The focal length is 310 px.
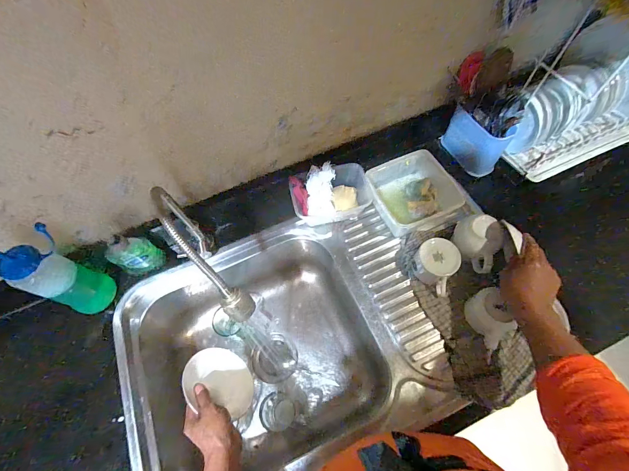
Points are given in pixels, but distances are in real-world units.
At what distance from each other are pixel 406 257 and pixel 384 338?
0.18 m

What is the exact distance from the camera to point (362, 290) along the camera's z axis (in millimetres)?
661

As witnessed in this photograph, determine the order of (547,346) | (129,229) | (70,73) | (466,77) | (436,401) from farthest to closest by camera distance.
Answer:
(466,77) → (129,229) → (436,401) → (547,346) → (70,73)

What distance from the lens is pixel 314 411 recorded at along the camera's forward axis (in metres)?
0.73

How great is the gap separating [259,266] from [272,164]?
1.037 ft

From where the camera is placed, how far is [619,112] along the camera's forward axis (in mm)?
722

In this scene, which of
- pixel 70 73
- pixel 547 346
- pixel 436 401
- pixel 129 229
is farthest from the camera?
pixel 129 229

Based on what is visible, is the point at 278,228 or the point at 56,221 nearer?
the point at 56,221

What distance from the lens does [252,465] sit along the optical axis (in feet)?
2.26

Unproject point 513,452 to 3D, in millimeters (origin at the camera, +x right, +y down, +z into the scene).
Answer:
(354, 387, 549)

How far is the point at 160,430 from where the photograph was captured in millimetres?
583

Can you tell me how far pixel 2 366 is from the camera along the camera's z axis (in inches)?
25.47

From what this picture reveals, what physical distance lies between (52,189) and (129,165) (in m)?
0.12

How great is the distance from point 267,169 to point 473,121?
1.607 feet

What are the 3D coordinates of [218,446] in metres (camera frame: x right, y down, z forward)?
(-0.144, 0.317, 0.462)

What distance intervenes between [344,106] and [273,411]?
0.69 m

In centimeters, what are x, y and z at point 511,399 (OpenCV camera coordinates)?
(35.0, 29.2, 54.8)

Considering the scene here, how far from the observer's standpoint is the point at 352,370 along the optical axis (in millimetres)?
760

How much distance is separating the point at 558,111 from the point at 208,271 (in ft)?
2.62

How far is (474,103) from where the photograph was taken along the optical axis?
2.317 ft

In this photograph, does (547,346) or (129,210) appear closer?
(547,346)

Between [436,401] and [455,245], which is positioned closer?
[436,401]

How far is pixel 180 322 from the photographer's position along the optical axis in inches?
30.79
